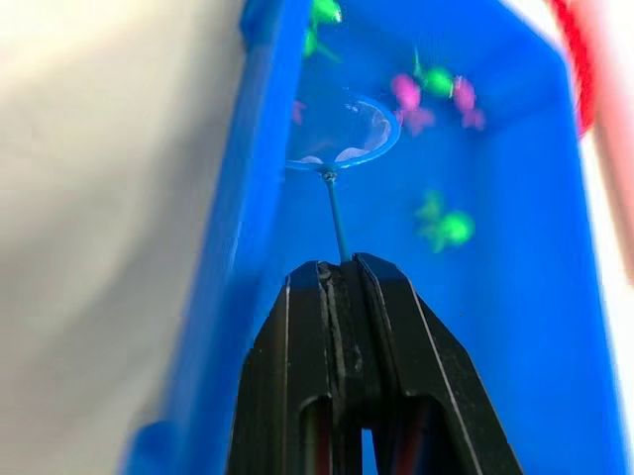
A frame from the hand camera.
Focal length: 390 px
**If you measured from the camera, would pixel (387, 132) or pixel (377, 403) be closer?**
pixel (377, 403)

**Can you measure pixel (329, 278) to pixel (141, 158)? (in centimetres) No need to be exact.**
15cm

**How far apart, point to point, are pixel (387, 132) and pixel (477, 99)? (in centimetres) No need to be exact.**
15cm

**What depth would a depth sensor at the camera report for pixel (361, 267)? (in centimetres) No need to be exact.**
8cm

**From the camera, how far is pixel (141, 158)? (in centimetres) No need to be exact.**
19cm

